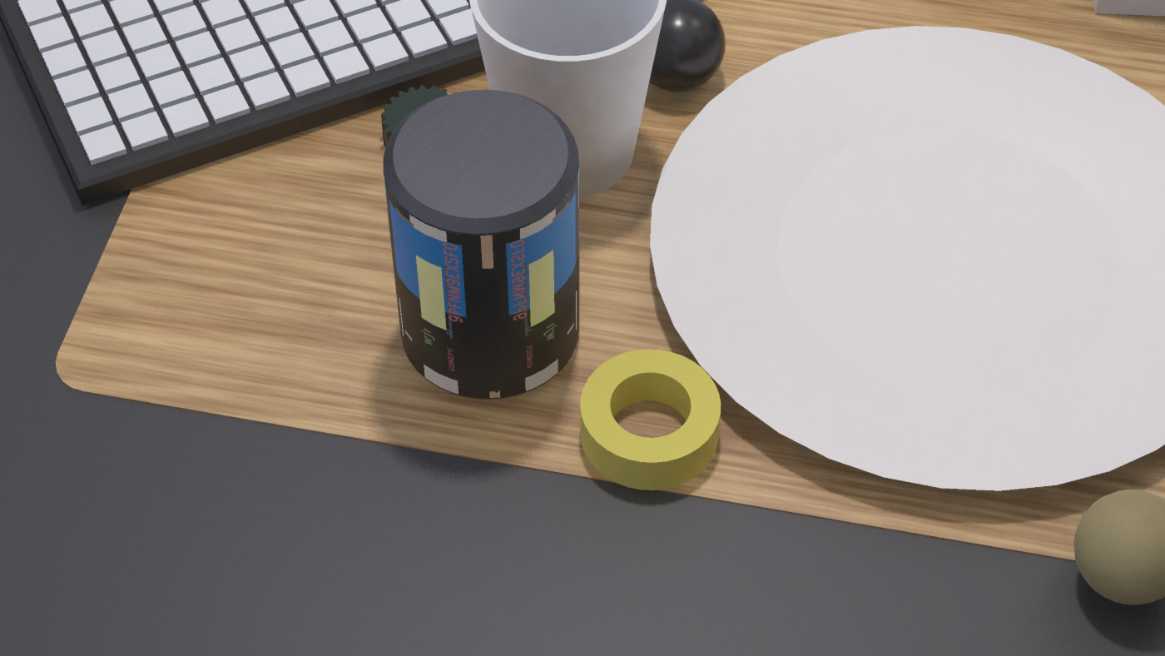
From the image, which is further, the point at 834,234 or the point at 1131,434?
the point at 834,234

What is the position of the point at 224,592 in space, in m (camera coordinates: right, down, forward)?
(-0.136, 0.101, 0.827)

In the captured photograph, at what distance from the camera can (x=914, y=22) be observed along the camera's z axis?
3.344 feet

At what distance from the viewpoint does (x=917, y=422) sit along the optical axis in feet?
2.830

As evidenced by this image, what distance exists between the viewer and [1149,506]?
800 mm

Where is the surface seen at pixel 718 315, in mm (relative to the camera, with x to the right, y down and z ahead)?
(56, -5, 894)

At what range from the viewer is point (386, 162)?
0.818m

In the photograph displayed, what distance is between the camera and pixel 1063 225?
36.83 inches

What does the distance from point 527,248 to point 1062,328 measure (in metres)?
0.238

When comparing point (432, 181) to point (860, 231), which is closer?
point (432, 181)

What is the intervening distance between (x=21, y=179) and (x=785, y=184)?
33.6cm

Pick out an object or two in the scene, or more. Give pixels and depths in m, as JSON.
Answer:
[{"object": "cup", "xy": [577, 82], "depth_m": 0.881}]

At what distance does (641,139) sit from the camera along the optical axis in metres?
0.973

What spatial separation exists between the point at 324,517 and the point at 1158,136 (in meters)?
0.402

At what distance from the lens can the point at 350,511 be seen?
2.789ft

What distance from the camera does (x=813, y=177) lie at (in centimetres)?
95.3

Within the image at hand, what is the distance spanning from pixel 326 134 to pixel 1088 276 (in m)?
0.339

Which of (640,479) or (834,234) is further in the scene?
(834,234)
